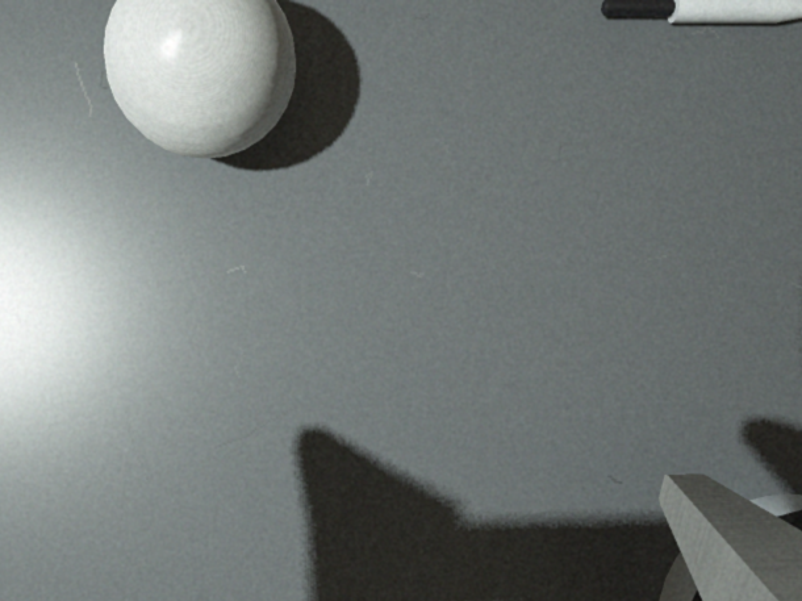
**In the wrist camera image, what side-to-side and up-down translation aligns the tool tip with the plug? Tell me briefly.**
Shift 98 millimeters to the right and 56 millimeters up.

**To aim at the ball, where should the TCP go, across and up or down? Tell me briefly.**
Translate 25 millimeters to the left and 48 millimeters up.

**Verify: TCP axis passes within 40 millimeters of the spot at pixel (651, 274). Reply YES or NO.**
NO

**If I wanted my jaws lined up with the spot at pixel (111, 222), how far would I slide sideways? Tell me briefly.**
From here, 55 millimeters to the left.

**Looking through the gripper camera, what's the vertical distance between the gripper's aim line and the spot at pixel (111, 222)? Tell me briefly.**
Approximately 7 millimeters up.

